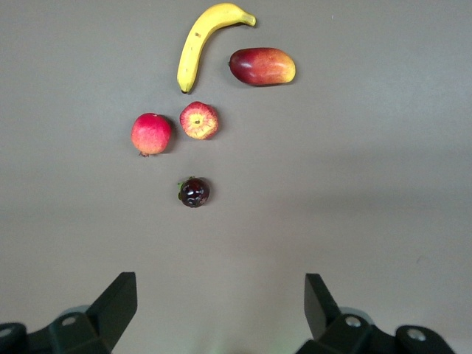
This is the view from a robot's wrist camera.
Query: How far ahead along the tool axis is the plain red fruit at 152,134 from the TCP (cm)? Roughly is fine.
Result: Roughly 38 centimeters ahead of the tips.
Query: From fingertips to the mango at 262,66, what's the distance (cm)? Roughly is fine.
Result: 44 centimeters, roughly.
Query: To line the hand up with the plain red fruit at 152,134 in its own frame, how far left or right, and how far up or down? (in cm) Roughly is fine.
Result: Shift 15 centimeters left and 11 centimeters up.
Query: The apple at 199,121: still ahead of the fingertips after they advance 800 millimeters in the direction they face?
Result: nope
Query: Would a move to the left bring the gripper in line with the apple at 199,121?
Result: yep
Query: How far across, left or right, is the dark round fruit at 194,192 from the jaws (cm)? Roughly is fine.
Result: Something like 8 centimeters left.
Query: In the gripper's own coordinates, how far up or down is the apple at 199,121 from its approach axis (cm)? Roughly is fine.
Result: In the gripper's own frame, the vertical correction needed to align with the apple at 199,121 is 14 centimeters up.
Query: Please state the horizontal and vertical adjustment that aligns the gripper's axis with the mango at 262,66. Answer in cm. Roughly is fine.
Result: The gripper should go 5 centimeters right and 23 centimeters up.
